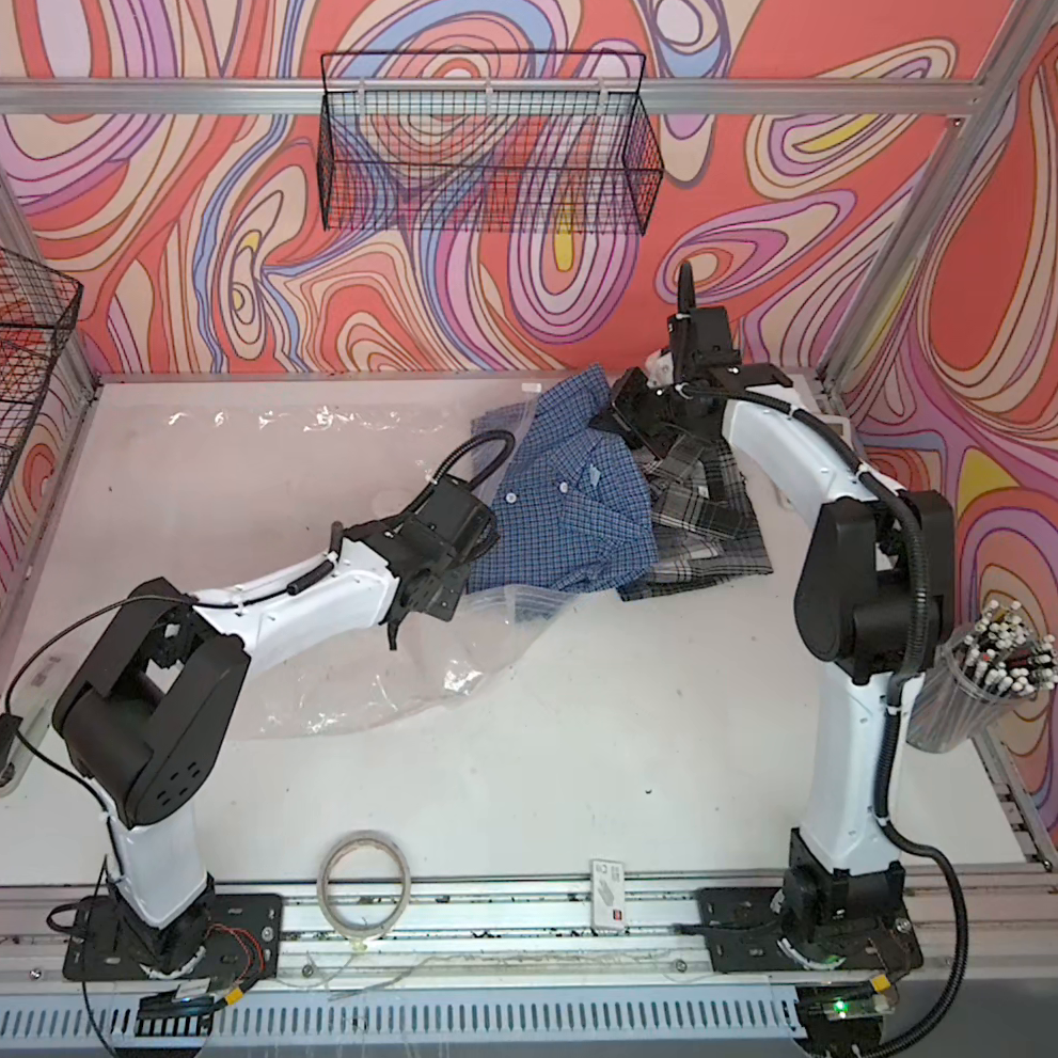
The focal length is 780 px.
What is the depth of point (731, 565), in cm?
99.0
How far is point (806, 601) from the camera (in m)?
0.612
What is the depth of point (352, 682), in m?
0.899
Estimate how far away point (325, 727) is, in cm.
87.7
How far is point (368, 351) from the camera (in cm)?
123.4
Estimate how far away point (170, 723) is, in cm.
46.9
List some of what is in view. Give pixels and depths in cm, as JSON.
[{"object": "coiled white cable", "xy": [357, 932], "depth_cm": 74.2}, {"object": "cup of pens", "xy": [1004, 657], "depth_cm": 75.9}]
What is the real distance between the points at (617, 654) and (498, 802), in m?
0.234
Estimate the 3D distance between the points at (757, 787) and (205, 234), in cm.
96.0
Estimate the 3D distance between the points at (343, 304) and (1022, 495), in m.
0.878
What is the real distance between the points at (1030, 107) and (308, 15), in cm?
80.4
